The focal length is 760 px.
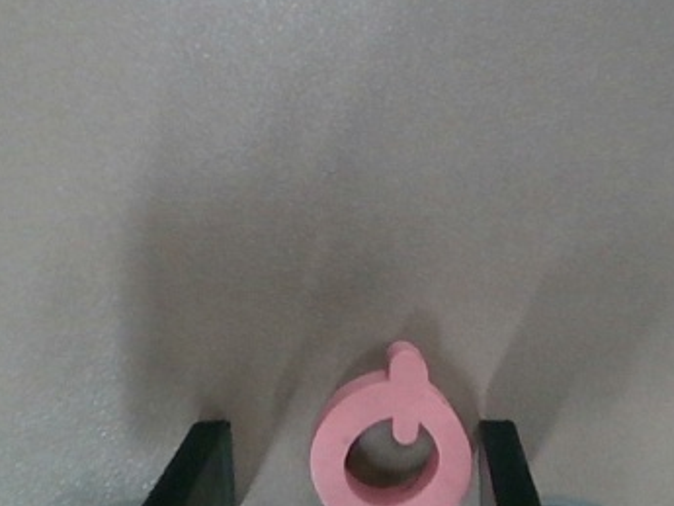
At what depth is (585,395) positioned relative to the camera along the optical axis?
15.8 cm

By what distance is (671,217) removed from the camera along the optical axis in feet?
0.494

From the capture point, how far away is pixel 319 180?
15.1cm

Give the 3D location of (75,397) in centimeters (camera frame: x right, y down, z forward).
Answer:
(-5.2, 2.9, 16.0)

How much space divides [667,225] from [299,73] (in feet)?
0.266

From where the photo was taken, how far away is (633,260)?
152 mm

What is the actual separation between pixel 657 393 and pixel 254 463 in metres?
0.086

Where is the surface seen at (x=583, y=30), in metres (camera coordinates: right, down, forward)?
(0.049, -0.044, 0.144)

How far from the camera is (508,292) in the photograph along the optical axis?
154mm

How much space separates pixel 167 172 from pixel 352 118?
38 millimetres

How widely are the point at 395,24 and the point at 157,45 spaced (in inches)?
1.82

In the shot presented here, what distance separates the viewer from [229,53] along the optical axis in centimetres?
14.6

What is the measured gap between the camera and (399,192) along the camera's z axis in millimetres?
151

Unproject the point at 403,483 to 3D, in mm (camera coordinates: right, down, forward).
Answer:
(14, 47, 160)

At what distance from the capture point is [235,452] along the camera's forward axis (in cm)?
16.2

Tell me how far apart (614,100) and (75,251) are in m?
0.112

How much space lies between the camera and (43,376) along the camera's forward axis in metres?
0.159
